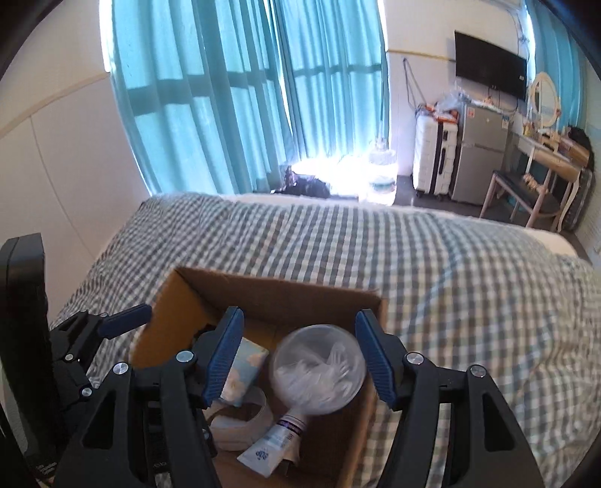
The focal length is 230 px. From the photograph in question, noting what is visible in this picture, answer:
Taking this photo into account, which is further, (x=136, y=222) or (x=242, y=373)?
(x=136, y=222)

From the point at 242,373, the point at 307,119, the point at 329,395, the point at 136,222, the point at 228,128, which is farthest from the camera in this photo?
the point at 307,119

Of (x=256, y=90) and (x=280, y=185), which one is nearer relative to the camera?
(x=256, y=90)

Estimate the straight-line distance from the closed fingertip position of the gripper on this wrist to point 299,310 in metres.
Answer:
0.113

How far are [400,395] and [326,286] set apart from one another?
131mm

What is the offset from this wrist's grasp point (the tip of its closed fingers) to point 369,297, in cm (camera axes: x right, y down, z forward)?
(5.5, 0.0, 5.0)

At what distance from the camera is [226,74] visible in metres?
1.067

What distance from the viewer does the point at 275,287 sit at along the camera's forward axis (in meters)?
0.214

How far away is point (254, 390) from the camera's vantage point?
0.215 metres

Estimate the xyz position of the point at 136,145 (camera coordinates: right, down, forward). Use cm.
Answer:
(-66.1, -43.3, 69.2)

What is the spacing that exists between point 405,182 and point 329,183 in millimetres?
736

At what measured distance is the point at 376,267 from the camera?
12.23 inches

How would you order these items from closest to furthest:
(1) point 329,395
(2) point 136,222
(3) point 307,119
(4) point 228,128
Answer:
(1) point 329,395, (2) point 136,222, (4) point 228,128, (3) point 307,119

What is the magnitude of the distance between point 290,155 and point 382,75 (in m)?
1.117

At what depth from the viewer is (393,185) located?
1516mm

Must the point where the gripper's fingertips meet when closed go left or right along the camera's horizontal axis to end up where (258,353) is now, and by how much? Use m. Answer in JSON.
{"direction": "left", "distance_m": 0.045}

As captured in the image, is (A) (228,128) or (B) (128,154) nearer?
(B) (128,154)

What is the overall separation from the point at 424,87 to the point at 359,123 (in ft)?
2.349

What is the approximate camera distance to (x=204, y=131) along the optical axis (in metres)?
1.087

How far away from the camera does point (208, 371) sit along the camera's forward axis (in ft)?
0.226

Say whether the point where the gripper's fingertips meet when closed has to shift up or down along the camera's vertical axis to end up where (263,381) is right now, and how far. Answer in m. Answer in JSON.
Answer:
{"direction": "down", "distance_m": 0.111}

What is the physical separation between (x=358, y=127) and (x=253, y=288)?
2.103 metres

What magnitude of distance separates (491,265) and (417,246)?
11.6 centimetres

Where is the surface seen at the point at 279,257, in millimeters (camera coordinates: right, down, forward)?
(-34, 8, 376)

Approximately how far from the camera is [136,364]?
0.581 ft

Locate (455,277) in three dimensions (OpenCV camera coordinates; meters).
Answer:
(0.189, 0.031, 0.236)

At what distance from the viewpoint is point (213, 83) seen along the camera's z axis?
102.2 centimetres
